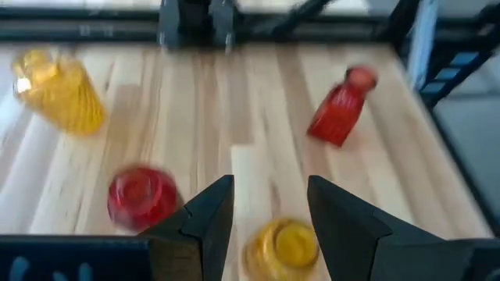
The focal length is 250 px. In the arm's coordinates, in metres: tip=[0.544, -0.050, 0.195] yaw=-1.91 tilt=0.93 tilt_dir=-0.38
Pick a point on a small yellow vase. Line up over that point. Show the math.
Small yellow vase: at (283, 243)
Where the gripper would land: (250, 258)
Offset right in the picture ≈ 0.019 m
Offset up in the picture ≈ -0.005 m (measured parallel to the ground, though from here the point appears above the landing spot)
Picture right, in the arm's axes = (cos(yaw), sin(yaw)) = (cos(-1.91), sin(-1.91)) = (-0.333, -0.943)
Picture up, in the arm's axes = (-sin(yaw), cos(yaw)) = (0.943, -0.333)
Move = offset right * picture right + offset up * picture up = 0.019 * (-0.333, -0.943) + (-0.005) * (0.943, -0.333) = (-0.011, -0.016) m
Goal = tip + move = (0.544, -0.050) + (-0.011, -0.016) = (0.533, -0.066) m
Length of the move = sqrt((-0.011)^2 + (-0.016)^2) = 0.019 m
Lined up to begin with (within 0.02 m)? 0.019 < 0.02, so yes
